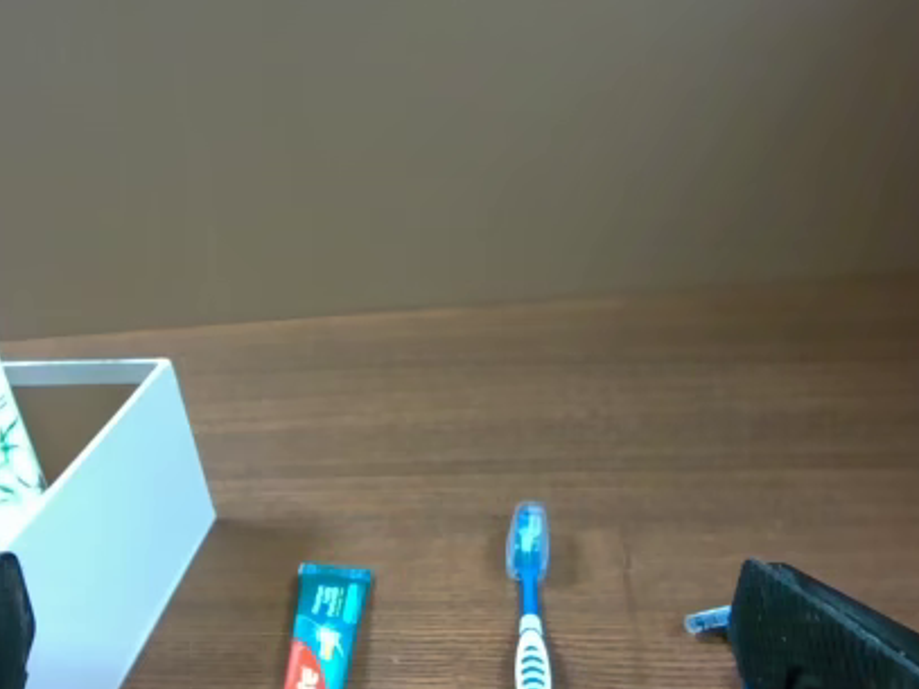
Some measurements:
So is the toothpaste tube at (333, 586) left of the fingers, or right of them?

left

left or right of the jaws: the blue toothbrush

right

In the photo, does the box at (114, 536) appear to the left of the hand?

yes

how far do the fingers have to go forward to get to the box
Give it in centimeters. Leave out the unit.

17.1

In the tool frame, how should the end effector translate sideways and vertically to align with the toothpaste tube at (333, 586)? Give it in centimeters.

3.2 to the left and 17.8 down

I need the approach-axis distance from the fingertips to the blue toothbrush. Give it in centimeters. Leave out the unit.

20.4

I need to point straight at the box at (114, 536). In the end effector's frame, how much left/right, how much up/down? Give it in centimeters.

12.2 to the left and 13.9 down

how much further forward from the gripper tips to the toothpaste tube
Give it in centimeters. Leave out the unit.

18.3

